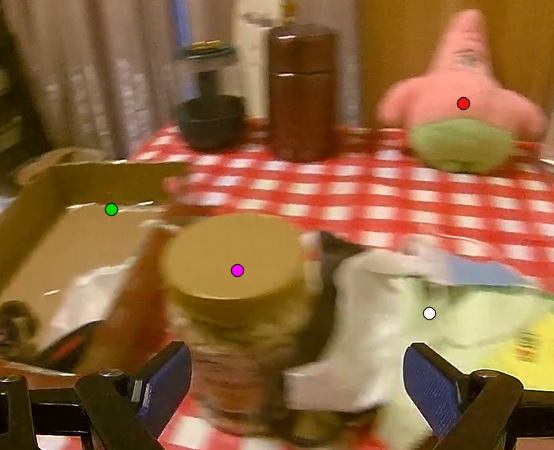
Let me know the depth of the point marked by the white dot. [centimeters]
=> about 31.8 centimeters
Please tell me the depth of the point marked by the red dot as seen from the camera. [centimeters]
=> about 56.9 centimeters
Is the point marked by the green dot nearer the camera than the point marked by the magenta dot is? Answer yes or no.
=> no
